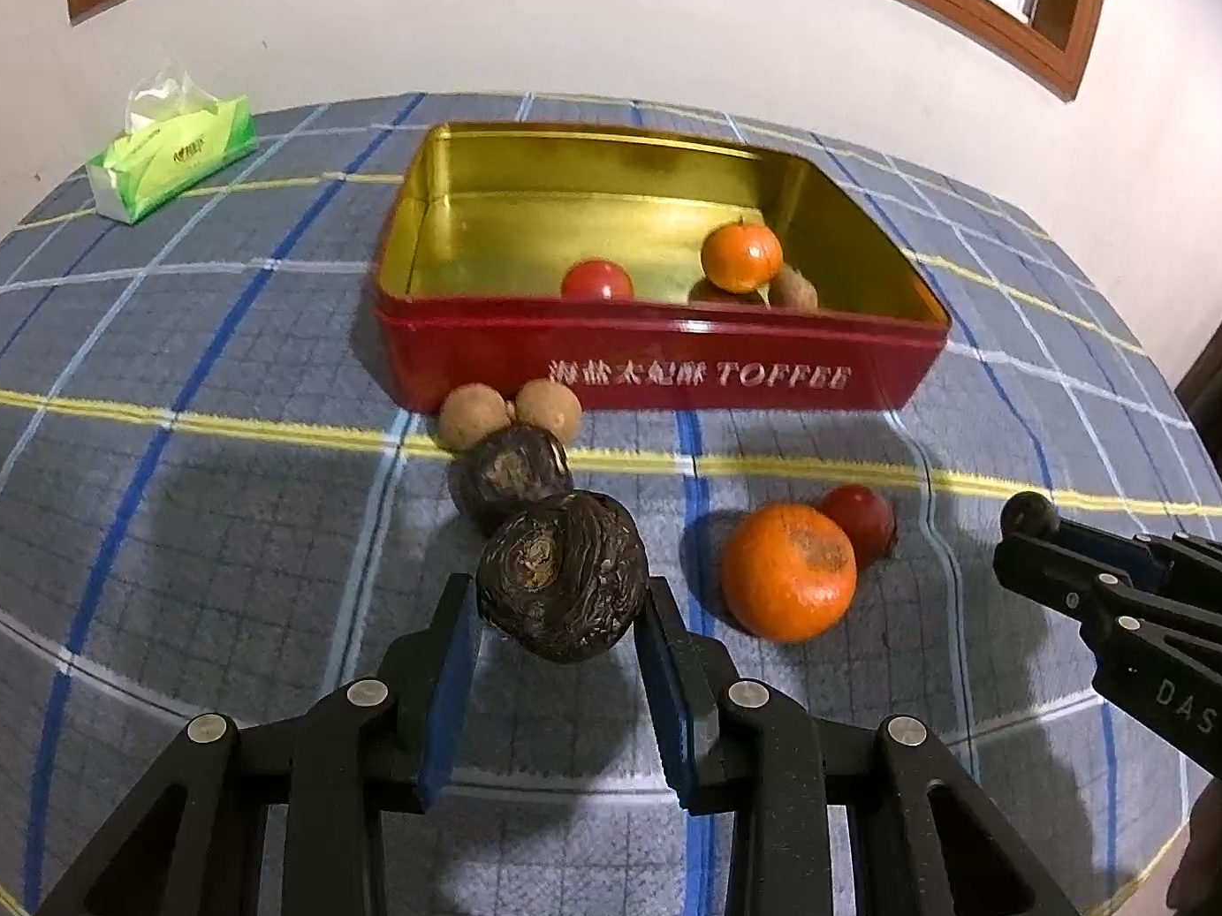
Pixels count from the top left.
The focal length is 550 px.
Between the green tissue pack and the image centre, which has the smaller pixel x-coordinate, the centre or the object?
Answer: The object.
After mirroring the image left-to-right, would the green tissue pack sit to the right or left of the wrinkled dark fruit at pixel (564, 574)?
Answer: Right.
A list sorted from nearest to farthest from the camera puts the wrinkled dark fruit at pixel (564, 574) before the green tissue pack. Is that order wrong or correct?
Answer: Correct.
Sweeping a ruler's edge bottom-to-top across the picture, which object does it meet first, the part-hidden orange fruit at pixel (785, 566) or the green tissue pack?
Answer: The part-hidden orange fruit.
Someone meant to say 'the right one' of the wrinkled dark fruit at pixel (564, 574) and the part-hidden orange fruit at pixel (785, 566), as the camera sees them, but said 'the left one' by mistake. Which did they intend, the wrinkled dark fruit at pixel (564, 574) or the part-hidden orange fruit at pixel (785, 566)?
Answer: The part-hidden orange fruit.
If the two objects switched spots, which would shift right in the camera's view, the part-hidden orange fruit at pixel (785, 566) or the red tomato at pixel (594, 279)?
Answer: The red tomato.
